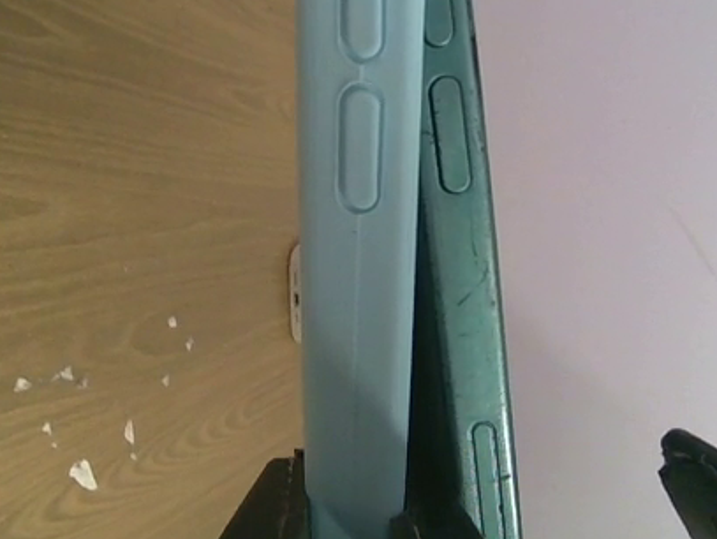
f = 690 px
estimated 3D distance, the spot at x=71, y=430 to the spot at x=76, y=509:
1.5 inches.
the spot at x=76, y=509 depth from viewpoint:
12.4 inches.
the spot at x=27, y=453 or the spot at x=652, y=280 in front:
The spot at x=27, y=453.
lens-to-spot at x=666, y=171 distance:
26.2 inches.
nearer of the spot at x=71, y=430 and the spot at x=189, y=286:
The spot at x=71, y=430.
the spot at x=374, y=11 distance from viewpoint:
2.4 inches.
